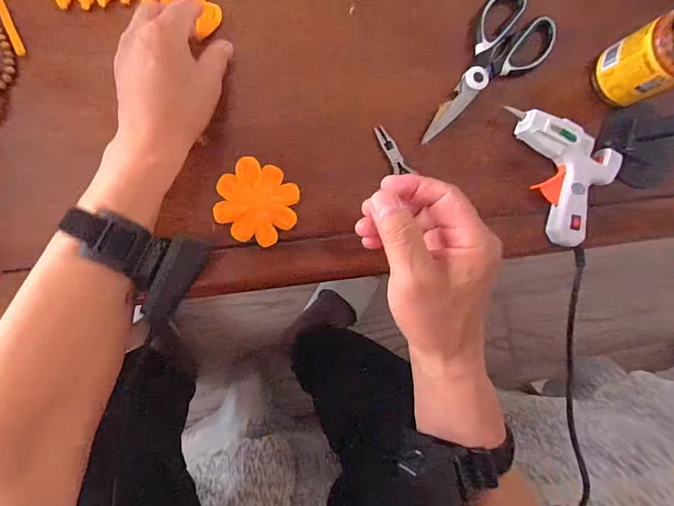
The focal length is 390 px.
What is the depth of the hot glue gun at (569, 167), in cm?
39.8
